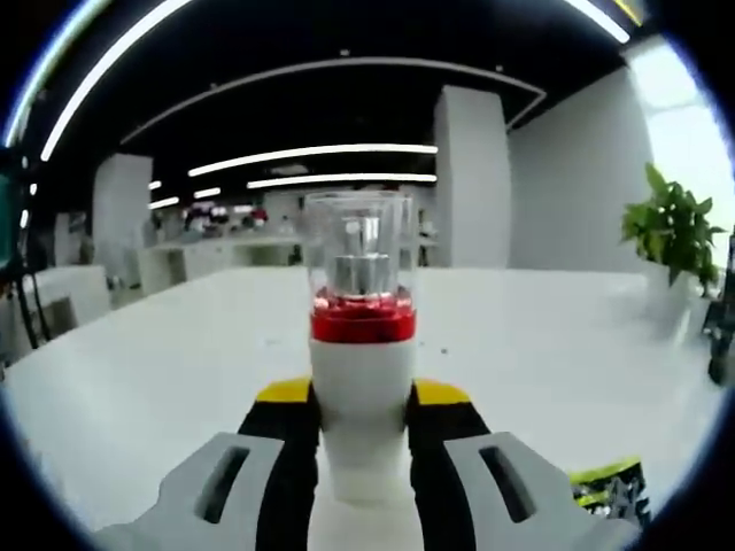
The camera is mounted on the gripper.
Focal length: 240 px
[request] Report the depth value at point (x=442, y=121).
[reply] 2.31 m
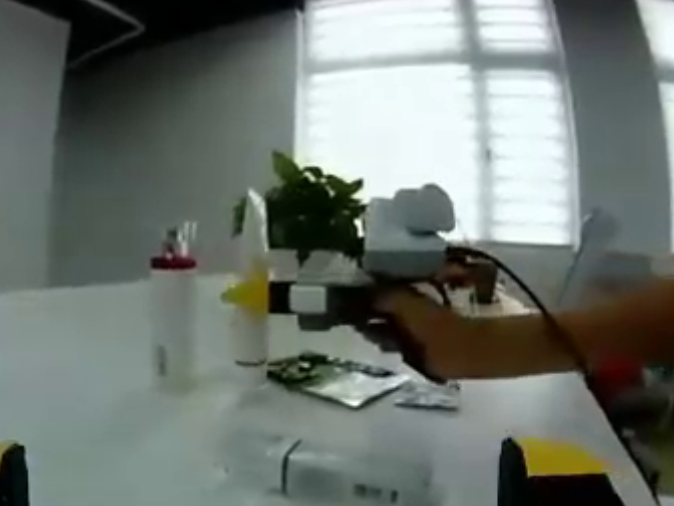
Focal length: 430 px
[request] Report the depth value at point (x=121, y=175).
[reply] 2.99 m
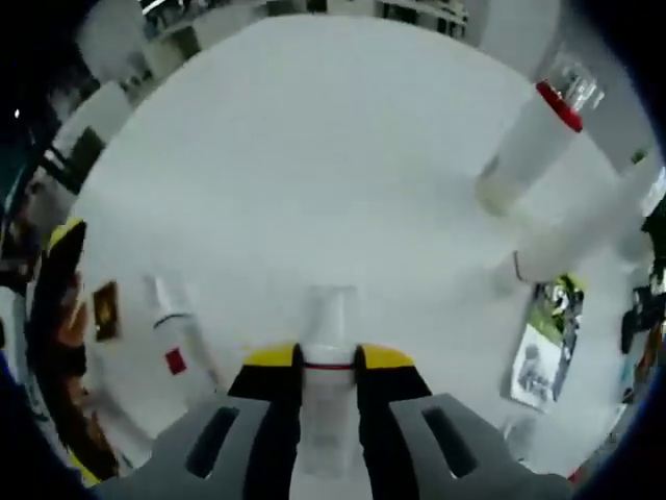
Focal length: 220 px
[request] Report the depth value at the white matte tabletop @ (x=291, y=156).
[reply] 0.19 m
